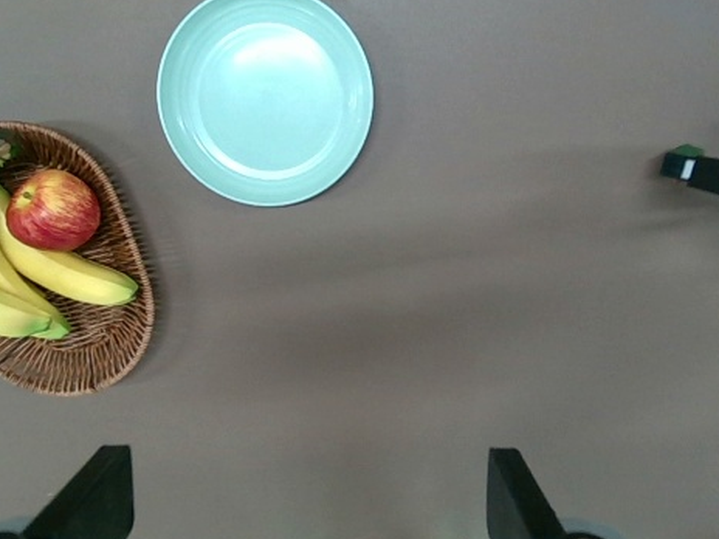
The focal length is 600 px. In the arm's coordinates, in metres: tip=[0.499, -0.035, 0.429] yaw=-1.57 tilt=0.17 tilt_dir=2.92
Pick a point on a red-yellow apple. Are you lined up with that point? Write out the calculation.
Red-yellow apple: pixel (55, 211)
Where the gripper would land: (355, 186)
Gap right in the picture ≈ -0.261 m
Gap up in the picture ≈ -0.006 m
Picture right, in the arm's axes = (cos(yaw), sin(yaw)) = (cos(-1.57), sin(-1.57)) = (0.001, -1.000)
Picture up, in the arm's axes = (-sin(yaw), cos(yaw)) = (1.000, 0.001)
Move = gap right × picture right + gap up × picture up = -0.261 × (0.001, -1.000) + (-0.006) × (1.000, 0.001) = (-0.006, 0.261) m
Target = tip + move = (0.499, -0.035) + (-0.006, 0.261) = (0.493, 0.226) m
Distance to move = √((-0.006)² + 0.261²) = 0.261 m
Lined up (within 0.02 m)? 0.261 ≥ 0.02, so no
